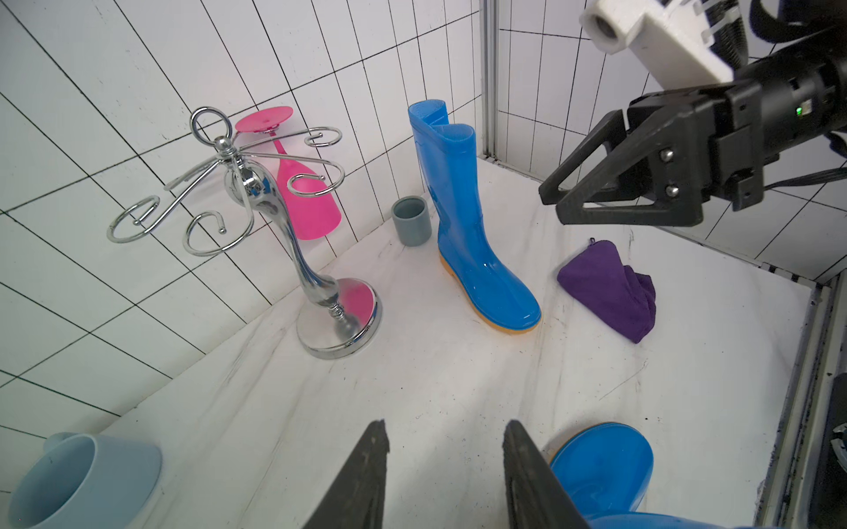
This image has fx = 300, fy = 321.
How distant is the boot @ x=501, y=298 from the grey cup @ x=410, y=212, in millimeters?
263 mm
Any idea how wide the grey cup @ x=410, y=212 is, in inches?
2.7 in
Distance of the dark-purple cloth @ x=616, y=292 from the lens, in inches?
17.8 in
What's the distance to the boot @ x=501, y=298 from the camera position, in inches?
18.0 in
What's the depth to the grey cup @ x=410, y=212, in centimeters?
61.2 cm
